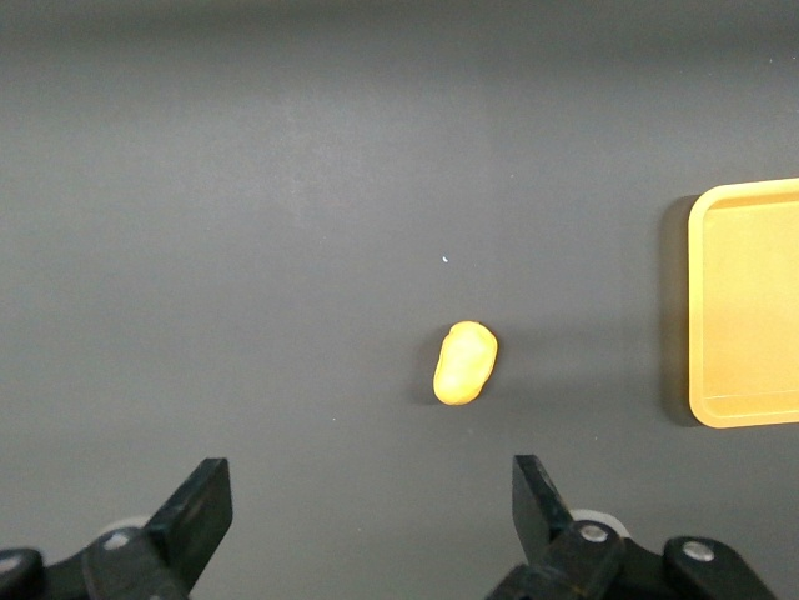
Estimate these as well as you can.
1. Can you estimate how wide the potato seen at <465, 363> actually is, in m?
0.058 m.
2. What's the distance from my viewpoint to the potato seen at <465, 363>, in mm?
499 mm.
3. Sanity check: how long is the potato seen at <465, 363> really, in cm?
9.1 cm.
